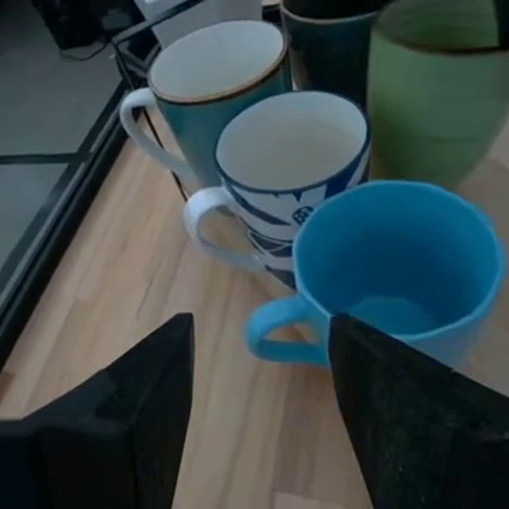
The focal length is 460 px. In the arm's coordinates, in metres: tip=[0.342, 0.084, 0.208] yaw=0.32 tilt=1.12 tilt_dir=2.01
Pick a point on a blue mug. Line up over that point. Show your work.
Blue mug: pixel (395, 276)
Spot straight below the gripper: below the image
Offset right in the image ≈ 0.056 m
Offset up in the image ≈ 0.108 m
Image right, in the arm's axes = (cos(yaw), sin(yaw)) = (cos(0.32), sin(0.32)) = (0.949, 0.315)
Image up, in the arm's axes = (-sin(yaw), cos(yaw)) = (-0.315, 0.949)
Move = offset right * image right + offset up * image up = 0.056 * (0.949, 0.315) + 0.108 * (-0.315, 0.949) = (0.019, 0.120) m
New position = tip + move = (0.342, 0.084) + (0.019, 0.120) = (0.361, 0.204) m
Distance to move = sqrt(0.019^2 + 0.120^2) = 0.121 m
Lined up to begin with (within 0.02 m)? 0.121 >= 0.02, so no
